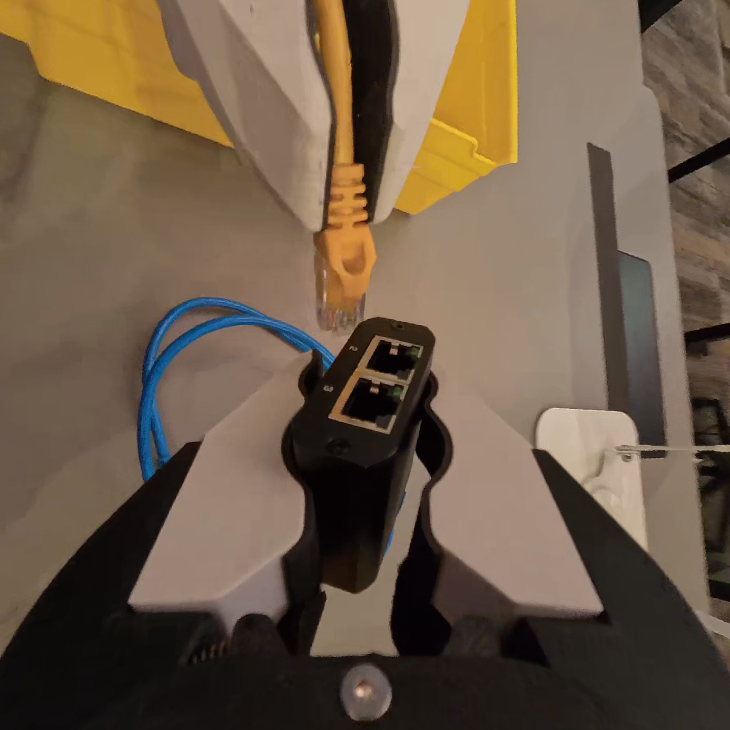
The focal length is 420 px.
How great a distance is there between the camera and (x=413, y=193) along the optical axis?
0.348m

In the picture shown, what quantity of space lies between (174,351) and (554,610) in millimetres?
246

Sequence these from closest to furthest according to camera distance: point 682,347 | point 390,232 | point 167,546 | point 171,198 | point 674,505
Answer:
1. point 167,546
2. point 171,198
3. point 390,232
4. point 674,505
5. point 682,347

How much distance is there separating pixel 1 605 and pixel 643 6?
1.300 meters

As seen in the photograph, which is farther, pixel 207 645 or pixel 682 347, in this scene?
pixel 682 347

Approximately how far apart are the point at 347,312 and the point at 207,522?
0.195ft

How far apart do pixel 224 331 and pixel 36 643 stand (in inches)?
9.59

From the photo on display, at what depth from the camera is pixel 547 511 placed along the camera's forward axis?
0.250ft

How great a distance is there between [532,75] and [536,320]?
0.957 ft

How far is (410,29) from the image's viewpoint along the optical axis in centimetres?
8.7

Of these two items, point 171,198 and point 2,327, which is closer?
point 2,327

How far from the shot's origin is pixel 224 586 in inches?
2.44

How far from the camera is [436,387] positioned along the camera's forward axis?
0.114 m

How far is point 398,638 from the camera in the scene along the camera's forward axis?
11.84 inches

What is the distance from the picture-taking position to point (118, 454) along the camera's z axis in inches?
9.50

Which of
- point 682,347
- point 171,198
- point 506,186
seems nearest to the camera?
point 171,198

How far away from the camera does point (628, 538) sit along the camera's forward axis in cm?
7.2

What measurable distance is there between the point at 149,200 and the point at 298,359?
0.718 feet

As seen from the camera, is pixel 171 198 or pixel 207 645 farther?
pixel 171 198

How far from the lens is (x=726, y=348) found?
2.187 m

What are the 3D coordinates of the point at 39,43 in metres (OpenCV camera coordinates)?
(-0.169, -0.165, 0.235)

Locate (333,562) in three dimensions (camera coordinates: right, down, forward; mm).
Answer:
(-8, 48, 98)

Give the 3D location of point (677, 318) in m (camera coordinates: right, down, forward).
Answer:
(0.423, -0.060, 0.586)
